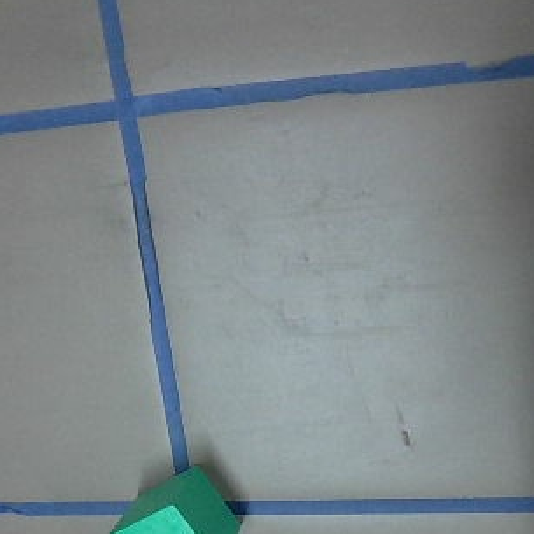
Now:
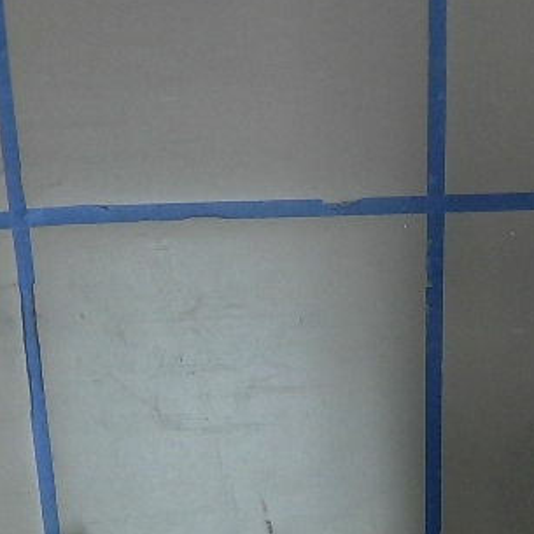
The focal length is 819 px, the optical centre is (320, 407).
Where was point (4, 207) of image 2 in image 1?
[109, 96]
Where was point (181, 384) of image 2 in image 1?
[307, 285]
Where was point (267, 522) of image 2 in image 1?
[403, 433]
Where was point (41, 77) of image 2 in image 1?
out of view
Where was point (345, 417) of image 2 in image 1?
[491, 317]
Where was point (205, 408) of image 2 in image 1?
[335, 311]
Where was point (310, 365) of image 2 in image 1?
[451, 258]
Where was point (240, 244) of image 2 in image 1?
[370, 122]
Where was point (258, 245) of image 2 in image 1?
[390, 123]
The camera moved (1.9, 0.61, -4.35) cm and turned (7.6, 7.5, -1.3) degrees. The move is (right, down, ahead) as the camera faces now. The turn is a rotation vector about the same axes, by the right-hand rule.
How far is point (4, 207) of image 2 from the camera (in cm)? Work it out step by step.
Match in image 1: (109, 96)
Lens distortion: small
Without the rotation = (109, 96) rotated by (-7.6, -7.5, 1.3) degrees = (7, 199)
Shift in y = 199 - 207 = -8 px, too small to triangulate
Depth by eye ~ 47.1 cm
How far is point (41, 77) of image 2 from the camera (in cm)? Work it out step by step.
Match in image 1: out of view, so can't triangulate
Depth by eye ~ 45.3 cm
